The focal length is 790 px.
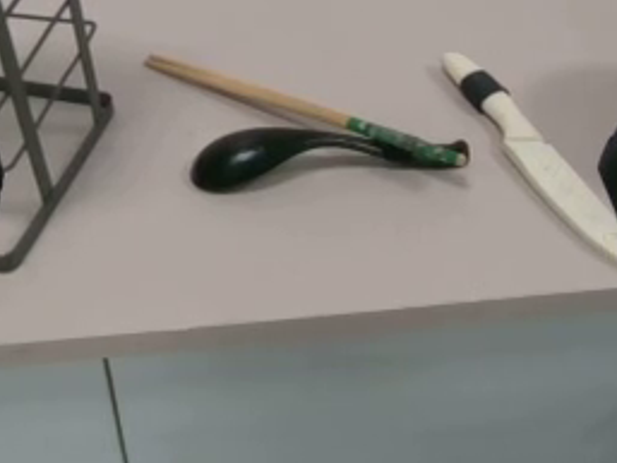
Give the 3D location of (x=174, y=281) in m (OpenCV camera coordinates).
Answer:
(-0.068, 0.025, 0.391)

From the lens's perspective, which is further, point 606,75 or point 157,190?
point 606,75

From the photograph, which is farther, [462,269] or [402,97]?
[402,97]

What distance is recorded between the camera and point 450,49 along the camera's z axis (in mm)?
567

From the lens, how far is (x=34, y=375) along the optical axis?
1.269ft

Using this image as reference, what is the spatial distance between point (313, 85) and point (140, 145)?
12.8cm

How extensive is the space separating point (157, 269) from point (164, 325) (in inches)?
1.45

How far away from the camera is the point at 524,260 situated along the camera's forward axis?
16.37 inches

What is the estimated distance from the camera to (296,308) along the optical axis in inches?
15.10

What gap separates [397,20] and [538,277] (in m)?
0.269

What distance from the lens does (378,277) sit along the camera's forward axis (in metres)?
0.401

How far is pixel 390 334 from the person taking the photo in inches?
16.31

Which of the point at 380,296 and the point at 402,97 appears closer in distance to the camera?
the point at 380,296

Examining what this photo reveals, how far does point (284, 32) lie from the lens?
575 mm

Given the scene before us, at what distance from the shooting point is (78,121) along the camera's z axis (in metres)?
0.476

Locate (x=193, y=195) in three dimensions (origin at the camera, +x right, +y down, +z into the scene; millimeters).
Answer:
(-66, -20, 438)

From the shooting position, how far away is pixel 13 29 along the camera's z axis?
560 mm

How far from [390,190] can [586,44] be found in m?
0.234

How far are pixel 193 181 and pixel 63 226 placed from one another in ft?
0.250

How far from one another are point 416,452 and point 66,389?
23.2 centimetres

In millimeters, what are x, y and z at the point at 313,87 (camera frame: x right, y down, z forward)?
(2, -96, 523)
